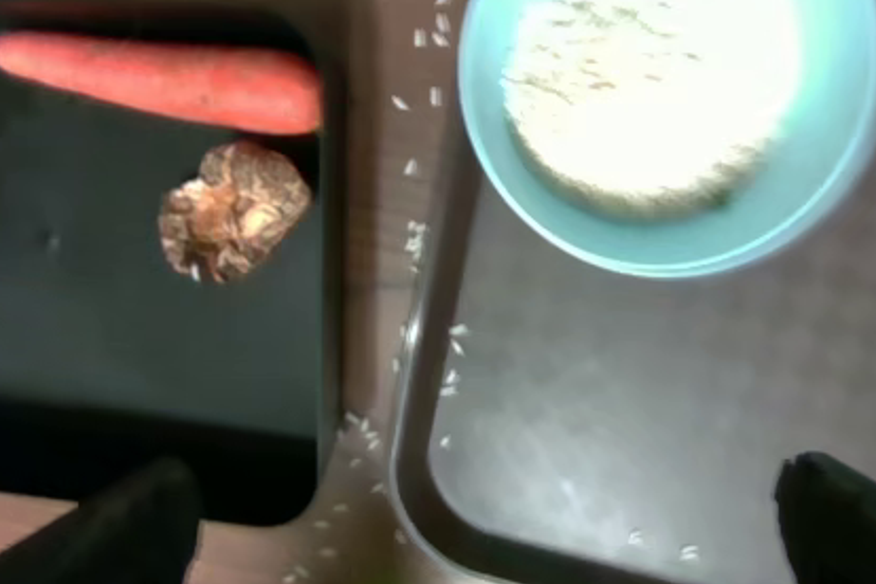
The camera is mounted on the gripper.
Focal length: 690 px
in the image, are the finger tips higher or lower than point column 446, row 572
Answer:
Higher.
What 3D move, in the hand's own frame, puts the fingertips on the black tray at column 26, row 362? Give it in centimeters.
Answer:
20.1 cm to the left / 10.3 cm down / 17.3 cm forward.
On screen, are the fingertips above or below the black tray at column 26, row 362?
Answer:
Below.
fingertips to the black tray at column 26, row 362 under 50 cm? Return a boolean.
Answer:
True
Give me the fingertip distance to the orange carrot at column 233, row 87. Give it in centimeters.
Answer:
Approximately 18.7 cm.
